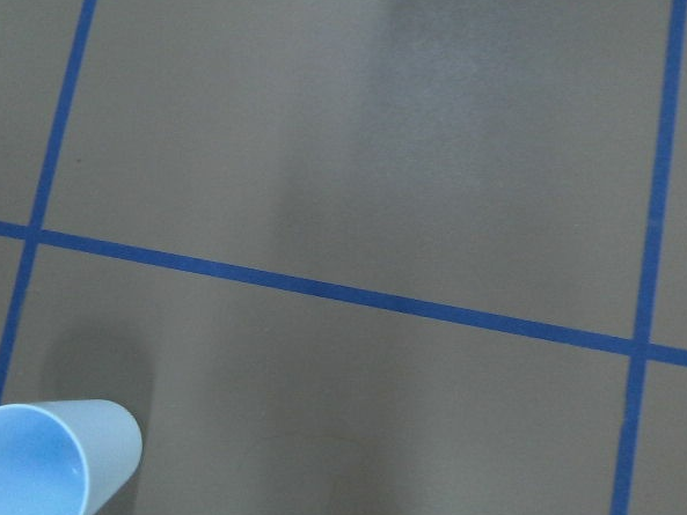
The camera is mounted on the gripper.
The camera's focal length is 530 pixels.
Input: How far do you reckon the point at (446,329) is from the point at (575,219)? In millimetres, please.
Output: 107 mm
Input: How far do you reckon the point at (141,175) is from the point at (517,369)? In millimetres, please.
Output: 278 mm
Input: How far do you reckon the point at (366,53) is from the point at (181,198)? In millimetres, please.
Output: 159 mm
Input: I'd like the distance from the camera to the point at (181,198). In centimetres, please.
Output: 36.1 cm
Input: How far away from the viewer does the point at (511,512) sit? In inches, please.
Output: 12.8 in
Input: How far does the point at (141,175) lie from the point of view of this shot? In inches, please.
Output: 14.4 in
